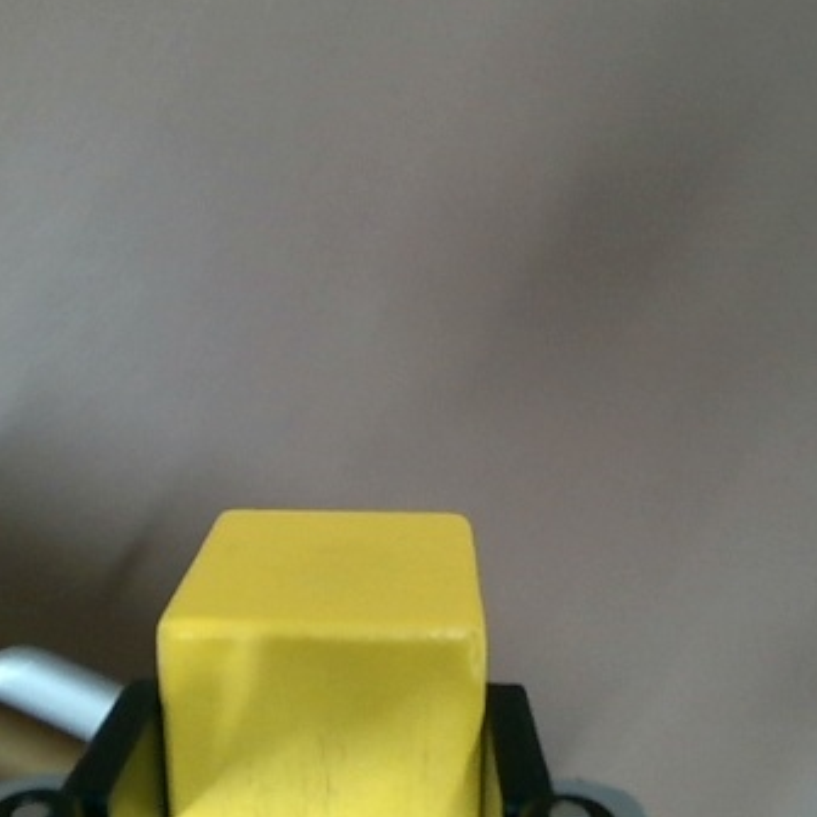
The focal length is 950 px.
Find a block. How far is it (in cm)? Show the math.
Location: (320, 632)
Edges: (165, 705), (482, 710)
Size in the image = sqrt((482 - 165)**2 + (710 - 705)**2) = 317 px
True size ~ 4.8 cm
Depth = focal length * true size / size in the image = 950 * 4.8 / 317 = 14.4 cm
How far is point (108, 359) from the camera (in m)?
0.460
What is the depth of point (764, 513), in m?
0.511
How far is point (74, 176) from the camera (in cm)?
44.3
